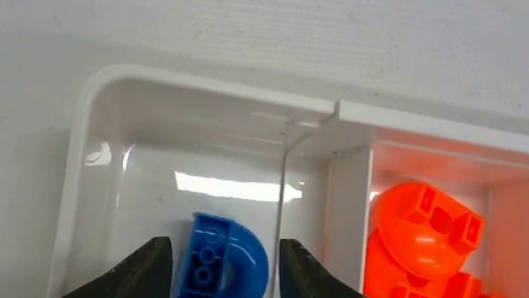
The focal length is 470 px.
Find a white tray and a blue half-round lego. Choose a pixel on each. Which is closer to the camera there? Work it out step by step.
White tray: at (223, 100), depth ≈ 15.8 cm
Blue half-round lego: at (217, 290), depth ≈ 18.4 cm
Depths: 15.8 < 18.4
Closer to the camera: white tray
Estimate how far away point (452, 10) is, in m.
0.246
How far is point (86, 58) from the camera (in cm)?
20.3
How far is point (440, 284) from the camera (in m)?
0.210
